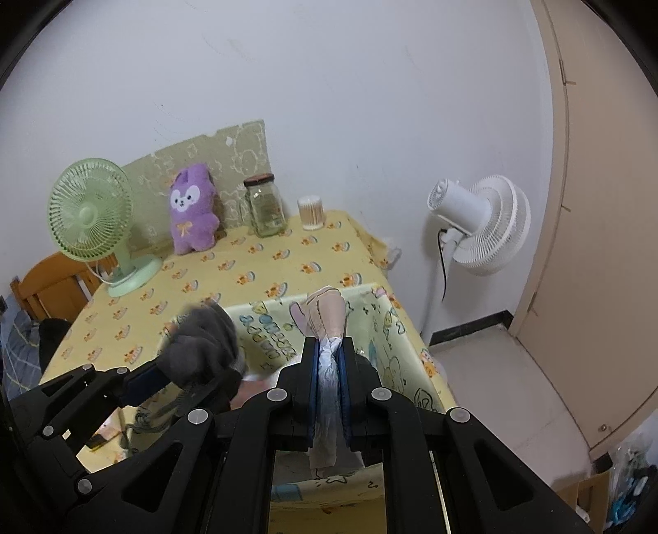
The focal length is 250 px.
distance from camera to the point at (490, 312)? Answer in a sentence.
The depth is 105.9 centimeters.
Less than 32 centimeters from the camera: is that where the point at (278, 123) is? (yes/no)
No
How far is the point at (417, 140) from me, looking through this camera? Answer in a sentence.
Its depth is about 59.9 centimeters.
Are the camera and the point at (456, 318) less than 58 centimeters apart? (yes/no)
No
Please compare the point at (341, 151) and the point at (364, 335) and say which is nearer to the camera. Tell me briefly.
Looks like the point at (364, 335).
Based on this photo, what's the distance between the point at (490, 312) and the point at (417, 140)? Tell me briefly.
90.3 centimeters or so.
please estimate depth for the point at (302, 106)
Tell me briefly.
Roughly 51.9 centimeters from the viewpoint.
